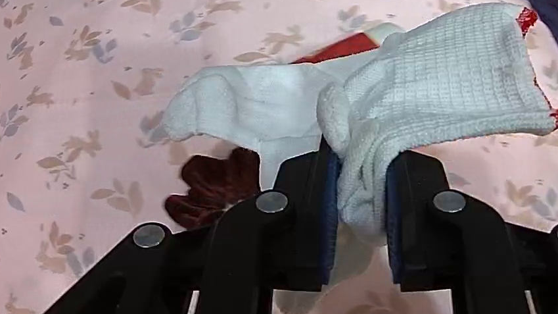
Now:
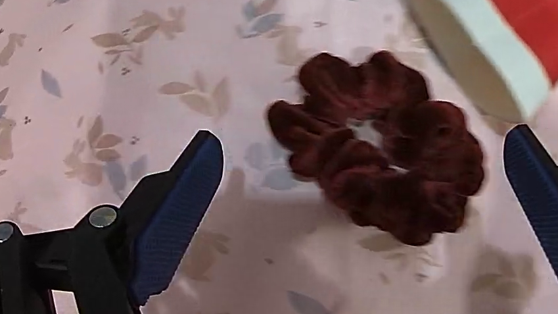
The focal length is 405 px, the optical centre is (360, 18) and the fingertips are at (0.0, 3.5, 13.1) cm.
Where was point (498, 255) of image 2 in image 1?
[368, 291]
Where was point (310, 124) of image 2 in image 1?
[191, 210]
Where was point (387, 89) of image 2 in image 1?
[243, 177]
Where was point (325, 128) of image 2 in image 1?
[201, 211]
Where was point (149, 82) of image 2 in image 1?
[83, 192]
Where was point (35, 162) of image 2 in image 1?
[16, 262]
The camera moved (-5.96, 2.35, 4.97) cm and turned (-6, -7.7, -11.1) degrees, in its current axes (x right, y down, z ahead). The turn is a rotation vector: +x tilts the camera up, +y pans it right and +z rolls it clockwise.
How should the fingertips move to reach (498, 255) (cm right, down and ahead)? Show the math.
Match in image 1: (368, 291)
Lens distortion: too large to triangulate
Depth: about 15.0 cm
Right of the camera: about 6.1 cm
Down from the camera: about 10.5 cm
Offset = (right, down, depth) - fingertips = (6.1, 10.5, 15.0) - (0.0, 3.5, 13.1) = (6.1, 7.0, 1.9) cm
Between the fingers? no
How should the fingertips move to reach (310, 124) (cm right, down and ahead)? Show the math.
Match in image 1: (191, 210)
Lens distortion: too large to triangulate
Depth: about 15.4 cm
Right of the camera = (x - centre x) * depth / focal length = (310 - 360) * 15.4 / 405 = -1.9 cm
Down from the camera = (y - centre y) * depth / focal length = (124 - 18) * 15.4 / 405 = 4.0 cm
Offset = (right, down, depth) - fingertips = (-1.9, 4.0, 15.4) - (0.0, 3.5, 13.1) = (-1.9, 0.5, 2.3) cm
Between the fingers? no
